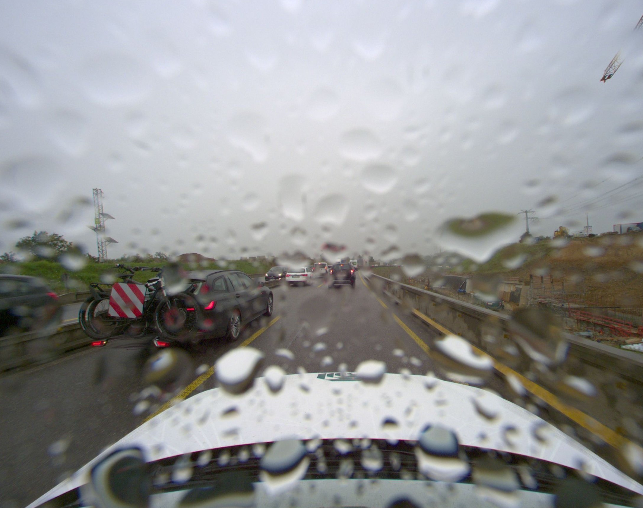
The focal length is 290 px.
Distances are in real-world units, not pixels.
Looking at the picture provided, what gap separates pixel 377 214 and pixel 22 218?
6183 cm

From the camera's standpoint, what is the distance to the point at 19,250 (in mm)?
3762

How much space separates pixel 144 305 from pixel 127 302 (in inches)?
7.9

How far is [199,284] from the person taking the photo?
4455 millimetres

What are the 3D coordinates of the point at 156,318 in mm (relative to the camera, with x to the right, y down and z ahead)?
(-2383, 930, 4298)

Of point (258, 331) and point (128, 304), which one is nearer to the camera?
point (128, 304)

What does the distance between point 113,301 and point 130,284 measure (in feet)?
0.98

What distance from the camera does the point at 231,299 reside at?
229 inches

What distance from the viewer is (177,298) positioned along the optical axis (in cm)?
431

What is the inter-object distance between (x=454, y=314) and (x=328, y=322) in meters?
3.37

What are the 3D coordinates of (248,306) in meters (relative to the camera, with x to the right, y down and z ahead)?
(-1.86, 1.34, 7.46)

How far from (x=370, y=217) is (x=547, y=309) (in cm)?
3758

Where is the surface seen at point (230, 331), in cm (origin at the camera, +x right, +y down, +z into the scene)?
(-154, 131, 496)

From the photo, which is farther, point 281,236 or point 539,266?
point 539,266

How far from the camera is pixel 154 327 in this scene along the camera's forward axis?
4.18 metres

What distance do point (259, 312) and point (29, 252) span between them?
4.36 metres

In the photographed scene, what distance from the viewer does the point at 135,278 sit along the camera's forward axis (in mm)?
4221

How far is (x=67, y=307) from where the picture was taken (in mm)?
3933

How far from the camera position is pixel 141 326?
4211mm

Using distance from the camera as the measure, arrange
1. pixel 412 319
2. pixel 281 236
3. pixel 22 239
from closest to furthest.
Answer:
pixel 22 239 < pixel 412 319 < pixel 281 236

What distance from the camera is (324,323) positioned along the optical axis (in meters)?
7.47

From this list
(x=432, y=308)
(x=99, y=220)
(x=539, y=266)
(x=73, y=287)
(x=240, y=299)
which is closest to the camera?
(x=73, y=287)

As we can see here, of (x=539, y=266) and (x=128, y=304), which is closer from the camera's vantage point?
(x=128, y=304)
